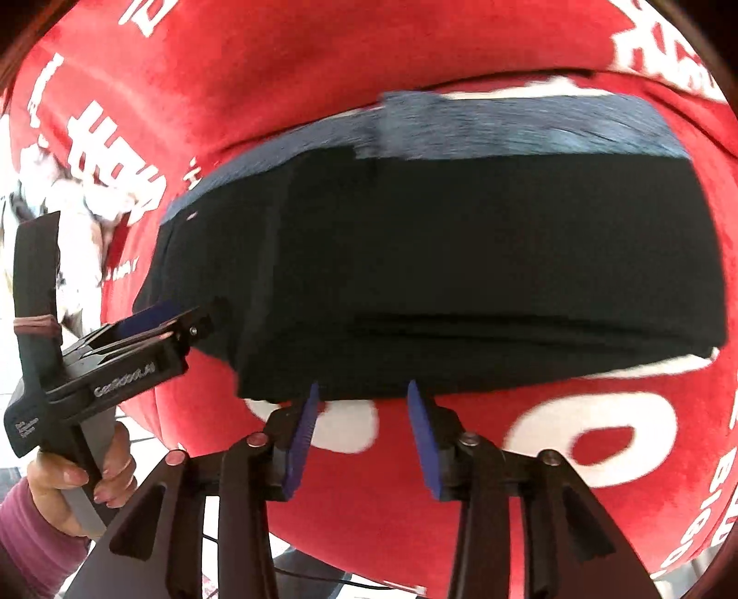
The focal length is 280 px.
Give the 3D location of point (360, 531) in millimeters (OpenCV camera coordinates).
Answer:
(-1, 154, 159)

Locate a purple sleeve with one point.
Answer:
[40, 528]

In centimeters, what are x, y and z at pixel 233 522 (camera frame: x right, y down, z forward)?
(-2.9, 4.7, 4.7)

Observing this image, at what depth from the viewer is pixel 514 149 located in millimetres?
129

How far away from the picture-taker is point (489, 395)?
5.18 inches

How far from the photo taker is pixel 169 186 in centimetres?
35.4

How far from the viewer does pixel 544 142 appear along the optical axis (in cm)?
12.0

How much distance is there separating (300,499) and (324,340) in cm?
12.9

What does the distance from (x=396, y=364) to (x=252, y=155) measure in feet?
0.722

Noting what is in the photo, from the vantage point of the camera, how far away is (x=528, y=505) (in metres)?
0.063

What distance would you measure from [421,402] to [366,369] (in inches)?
2.20

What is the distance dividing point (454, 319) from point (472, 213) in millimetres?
60

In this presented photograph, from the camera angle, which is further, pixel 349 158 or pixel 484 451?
pixel 349 158

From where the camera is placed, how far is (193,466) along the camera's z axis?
6.8 centimetres

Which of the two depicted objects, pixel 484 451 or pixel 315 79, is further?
pixel 315 79

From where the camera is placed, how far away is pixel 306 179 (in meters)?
0.182

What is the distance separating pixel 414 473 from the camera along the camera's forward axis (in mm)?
149

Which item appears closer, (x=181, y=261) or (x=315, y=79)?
(x=315, y=79)
